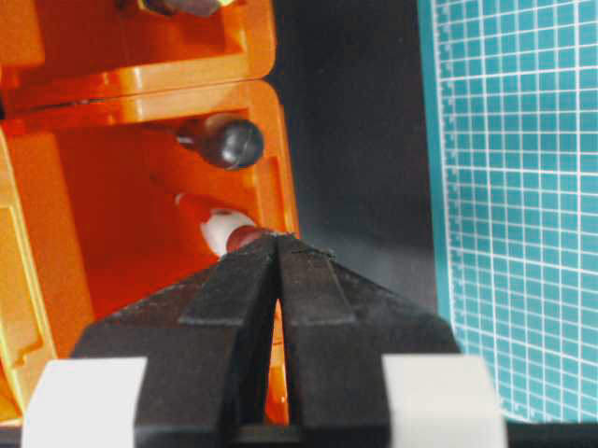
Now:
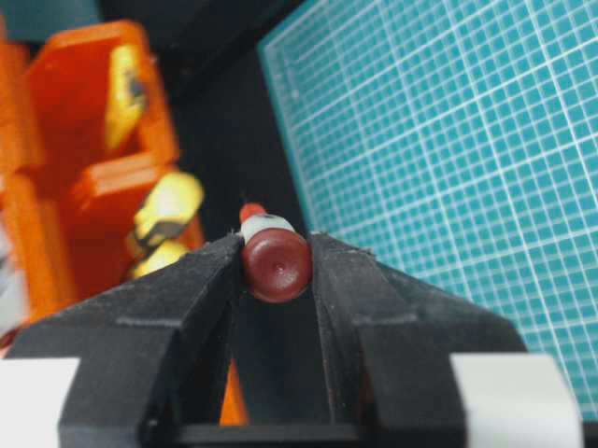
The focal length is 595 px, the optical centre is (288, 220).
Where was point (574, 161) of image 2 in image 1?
out of view
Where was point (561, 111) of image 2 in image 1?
out of view
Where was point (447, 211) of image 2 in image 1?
out of view
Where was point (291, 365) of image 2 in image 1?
[348, 163]
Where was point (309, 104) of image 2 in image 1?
out of view
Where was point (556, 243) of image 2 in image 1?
out of view
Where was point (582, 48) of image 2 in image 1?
out of view
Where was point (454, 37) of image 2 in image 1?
out of view
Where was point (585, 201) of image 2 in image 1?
out of view
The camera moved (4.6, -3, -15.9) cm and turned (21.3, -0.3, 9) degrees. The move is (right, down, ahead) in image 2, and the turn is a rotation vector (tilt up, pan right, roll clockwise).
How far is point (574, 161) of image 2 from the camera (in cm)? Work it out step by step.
In image 1: out of view, so can't triangulate
Depth by eye ≈ 34.4 cm
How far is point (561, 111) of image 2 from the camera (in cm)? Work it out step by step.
In image 1: out of view, so can't triangulate
Depth by eye ≈ 34.6 cm
